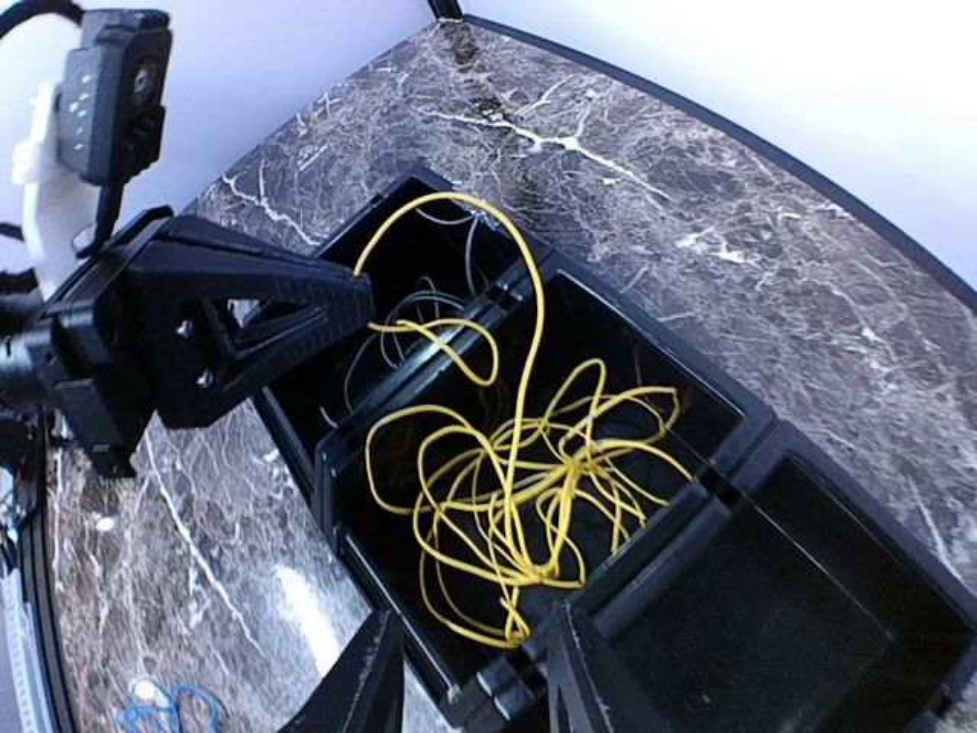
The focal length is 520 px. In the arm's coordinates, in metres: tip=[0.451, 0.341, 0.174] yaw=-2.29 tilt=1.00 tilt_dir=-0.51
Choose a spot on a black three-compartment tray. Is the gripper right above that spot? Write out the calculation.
Black three-compartment tray: pixel (771, 603)
Where the gripper would land: (548, 634)
Offset right in the picture ~ 0.092 m
Offset up in the picture ~ 0.002 m
Picture right, in the arm's axes = (cos(yaw), sin(yaw)) = (cos(-2.29), sin(-2.29)) = (-0.659, -0.752)
Picture up, in the arm's axes = (-sin(yaw), cos(yaw)) = (0.752, -0.659)
Move = offset right * picture right + offset up * picture up = 0.092 * (-0.659, -0.752) + 0.002 * (0.752, -0.659) = (-0.059, -0.071) m
New position = tip + move = (0.451, 0.341) + (-0.059, -0.071) = (0.392, 0.270) m
Length of the move = sqrt((-0.059)**2 + (-0.071)**2) = 0.092 m
Lined up (within 0.02 m)? 0.092 >= 0.02, so no
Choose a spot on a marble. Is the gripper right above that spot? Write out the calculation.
Marble: pixel (199, 576)
Where the gripper would land: (548, 634)
Offset right in the picture ~ -0.256 m
Offset up in the picture ~ 0.028 m
Picture right, in the arm's axes = (cos(yaw), sin(yaw)) = (cos(-2.29), sin(-2.29)) = (-0.659, -0.752)
Picture up, in the arm's axes = (-sin(yaw), cos(yaw)) = (0.752, -0.659)
Move = offset right * picture right + offset up * picture up = -0.256 * (-0.659, -0.752) + 0.028 * (0.752, -0.659) = (0.190, 0.174) m
New position = tip + move = (0.451, 0.341) + (0.190, 0.174) = (0.641, 0.515) m
Length of the move = sqrt(0.190**2 + 0.174**2) = 0.258 m
Lined up (within 0.02 m)? 0.258 >= 0.02, so no
